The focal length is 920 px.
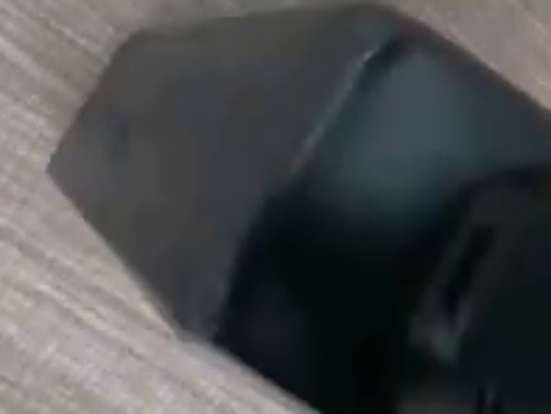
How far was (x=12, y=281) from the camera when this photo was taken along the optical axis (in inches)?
6.81

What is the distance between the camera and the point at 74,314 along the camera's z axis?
0.179 metres

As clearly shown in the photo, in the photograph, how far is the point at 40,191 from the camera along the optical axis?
0.557ft

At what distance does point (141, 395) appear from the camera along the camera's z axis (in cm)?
18.9

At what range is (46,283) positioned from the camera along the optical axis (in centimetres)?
17.5

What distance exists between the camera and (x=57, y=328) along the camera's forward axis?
0.587 feet

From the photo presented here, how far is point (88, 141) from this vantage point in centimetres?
15.5

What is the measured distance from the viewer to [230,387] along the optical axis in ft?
0.637
